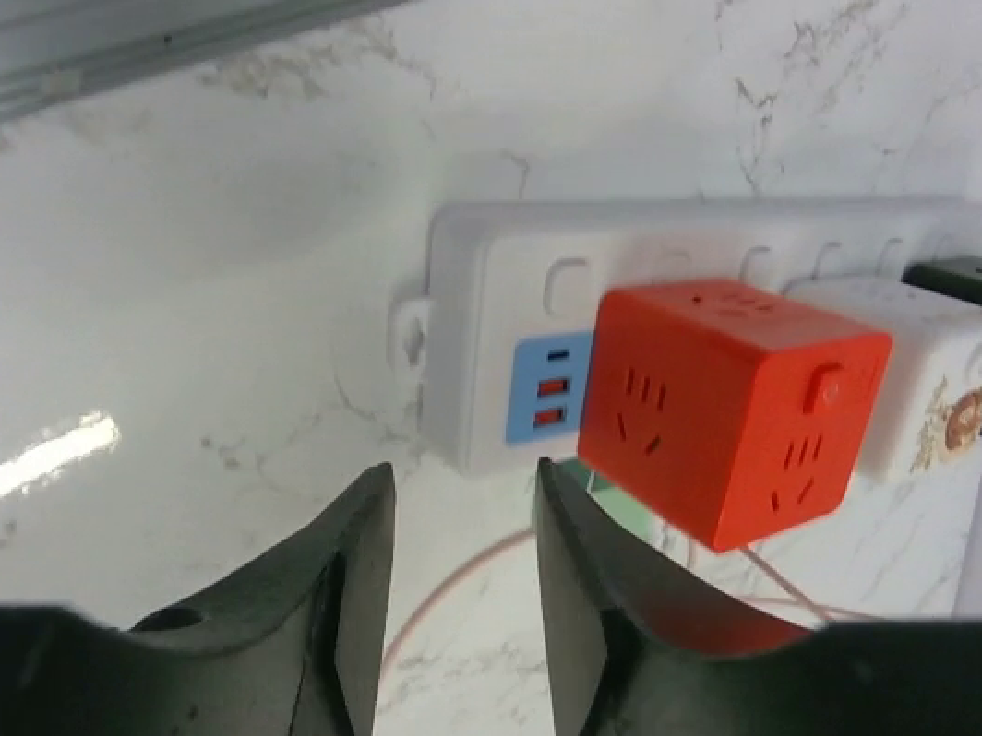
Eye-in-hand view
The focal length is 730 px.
[request] Tell me the sideways distance I'd have to cover to line up with the red cube plug at [728, 403]. Report lengths in centimeters. Roughly is fine. Just the number. Count right as positive.
[reply] 7
[request] How much more must the gripper move forward for its fingers to be level with the long white power strip at [497, 292] (centimeters)? Roughly is fine. Just the number.
[reply] 6
[request] how far ahead along the gripper direction is the white cube plug at [922, 375]
Report lengths in centimeters. Roughly is fine. Just the number.
[reply] 6
[request] Relative to the hand, does the white cube plug at [922, 375] fall on the left or right?
[reply] right
[request] How far forward, along the gripper's axis, is the red cube plug at [728, 403] from the tips of the jaws (centimeters)? Roughly is fine. Just the number.
[reply] 3
